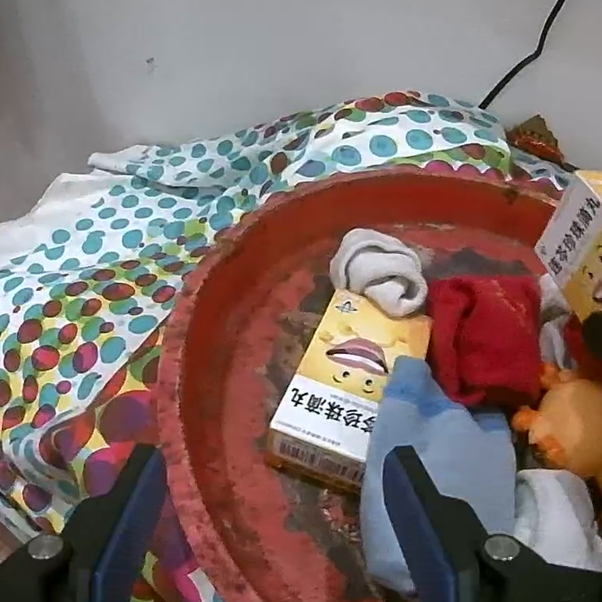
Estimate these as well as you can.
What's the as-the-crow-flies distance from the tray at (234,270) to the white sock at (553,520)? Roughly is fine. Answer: 19 centimeters
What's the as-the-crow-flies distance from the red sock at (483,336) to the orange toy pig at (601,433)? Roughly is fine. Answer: 7 centimeters
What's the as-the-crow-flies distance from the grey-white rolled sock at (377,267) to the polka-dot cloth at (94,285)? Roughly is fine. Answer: 28 centimeters
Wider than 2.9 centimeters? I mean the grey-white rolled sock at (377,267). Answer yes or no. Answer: yes
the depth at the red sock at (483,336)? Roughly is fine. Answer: 19 centimeters
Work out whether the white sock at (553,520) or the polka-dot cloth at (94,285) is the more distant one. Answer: the polka-dot cloth
